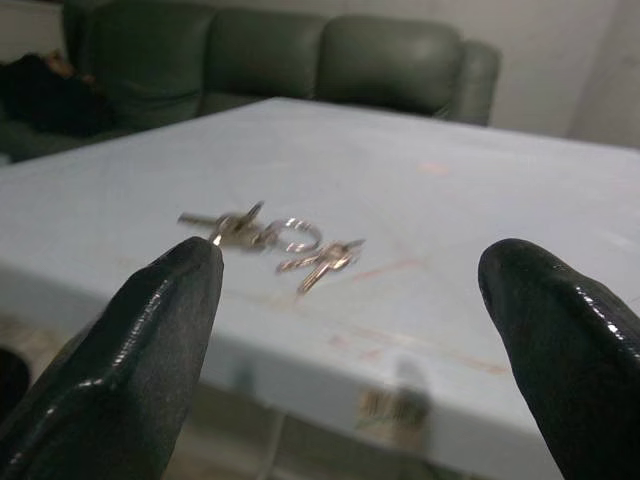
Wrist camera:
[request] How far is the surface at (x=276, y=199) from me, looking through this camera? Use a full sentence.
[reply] From where the picture was taken, the surface at (x=276, y=199) is about 36.9 centimetres away.
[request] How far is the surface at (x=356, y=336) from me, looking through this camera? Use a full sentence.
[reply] From where the picture was taken, the surface at (x=356, y=336) is about 21.6 centimetres away.
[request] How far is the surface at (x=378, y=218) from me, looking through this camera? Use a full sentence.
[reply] From where the picture was taken, the surface at (x=378, y=218) is about 35.8 centimetres away.
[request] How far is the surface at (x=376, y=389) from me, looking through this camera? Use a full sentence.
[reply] From where the picture was taken, the surface at (x=376, y=389) is about 18.7 centimetres away.
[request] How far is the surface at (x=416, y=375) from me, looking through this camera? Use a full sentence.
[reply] From where the picture was taken, the surface at (x=416, y=375) is about 19.5 centimetres away.
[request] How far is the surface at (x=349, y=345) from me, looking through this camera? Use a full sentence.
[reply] From where the picture was taken, the surface at (x=349, y=345) is about 21.0 centimetres away.
